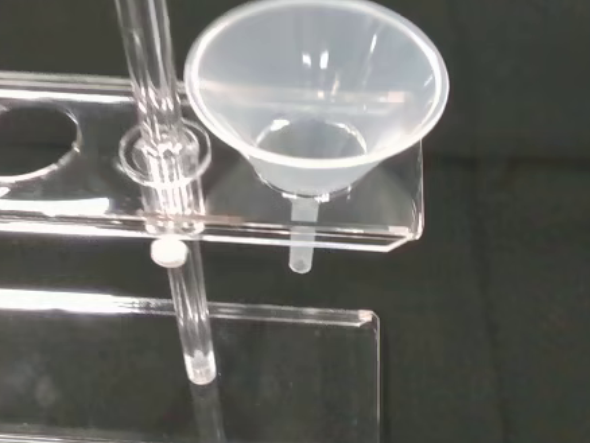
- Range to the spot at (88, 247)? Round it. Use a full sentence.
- The distance from the camera to the spot at (88, 247) comes out to 52 centimeters.
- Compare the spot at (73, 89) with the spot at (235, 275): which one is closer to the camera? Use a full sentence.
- In the comparison between the spot at (73, 89) and the spot at (235, 275), the closer to the camera is the spot at (73, 89).
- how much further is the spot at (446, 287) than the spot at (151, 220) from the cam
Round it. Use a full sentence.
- From the camera, the spot at (446, 287) is more distant than the spot at (151, 220) by 20 centimeters.
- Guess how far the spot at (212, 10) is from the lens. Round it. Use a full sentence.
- The camera is separated from the spot at (212, 10) by 68 centimeters.
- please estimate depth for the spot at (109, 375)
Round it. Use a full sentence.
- The estimated depth of the spot at (109, 375) from the camera is 46 centimeters.
